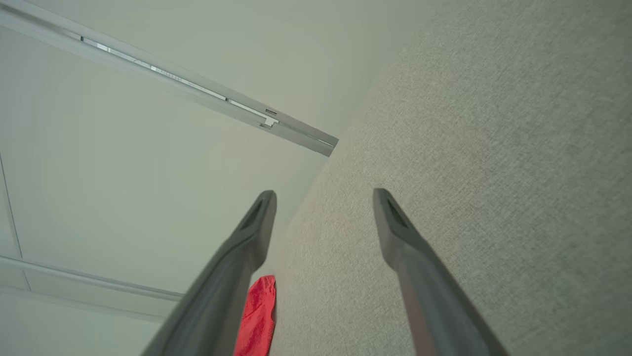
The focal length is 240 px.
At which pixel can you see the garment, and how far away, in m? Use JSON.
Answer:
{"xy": [256, 317], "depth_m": 0.483}

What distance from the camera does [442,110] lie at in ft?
0.764

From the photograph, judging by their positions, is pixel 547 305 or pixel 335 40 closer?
pixel 547 305

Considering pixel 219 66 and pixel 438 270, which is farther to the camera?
pixel 219 66

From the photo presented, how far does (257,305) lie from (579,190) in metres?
0.533

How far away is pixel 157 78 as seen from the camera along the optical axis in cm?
66.8

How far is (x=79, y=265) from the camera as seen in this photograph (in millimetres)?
969

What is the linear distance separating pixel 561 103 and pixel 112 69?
2.972ft

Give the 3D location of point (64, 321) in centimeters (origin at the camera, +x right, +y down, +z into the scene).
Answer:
(-111.4, 64.3, 101.7)

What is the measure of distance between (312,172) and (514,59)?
2.336 feet

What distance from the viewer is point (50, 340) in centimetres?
99.4

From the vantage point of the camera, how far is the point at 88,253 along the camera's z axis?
0.943 m

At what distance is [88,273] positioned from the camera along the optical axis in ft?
3.265

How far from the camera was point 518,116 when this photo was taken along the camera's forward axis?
0.542 ft

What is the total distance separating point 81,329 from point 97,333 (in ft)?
0.224

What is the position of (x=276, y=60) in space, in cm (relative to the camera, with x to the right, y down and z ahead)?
(-10.9, -32.8, 68.0)

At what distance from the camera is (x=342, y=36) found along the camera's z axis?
0.660 meters

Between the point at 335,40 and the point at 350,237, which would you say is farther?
the point at 335,40
